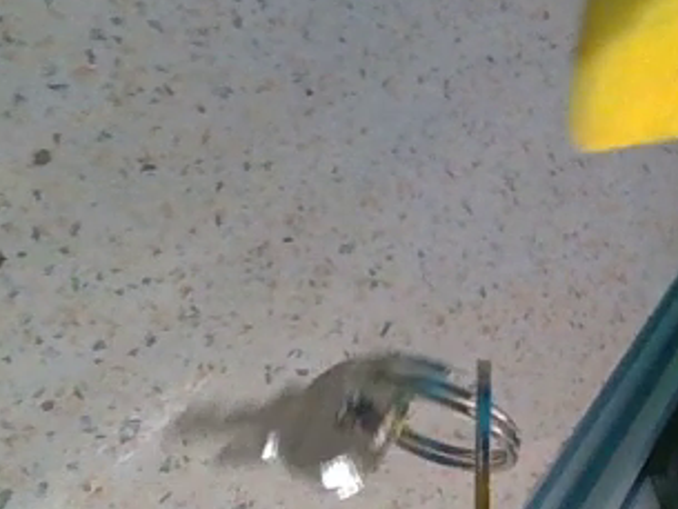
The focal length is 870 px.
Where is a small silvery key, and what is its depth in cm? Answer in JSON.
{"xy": [332, 427], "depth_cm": 24.3}
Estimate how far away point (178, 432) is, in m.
0.207
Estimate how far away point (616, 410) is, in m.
0.374
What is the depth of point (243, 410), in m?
0.221
